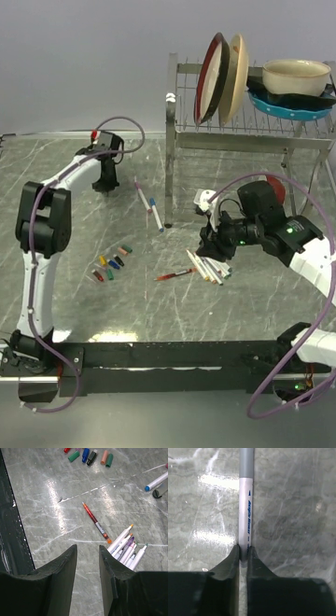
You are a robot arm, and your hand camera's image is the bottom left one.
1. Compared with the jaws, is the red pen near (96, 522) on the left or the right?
Right.
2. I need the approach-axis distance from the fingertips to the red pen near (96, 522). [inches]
6 in.
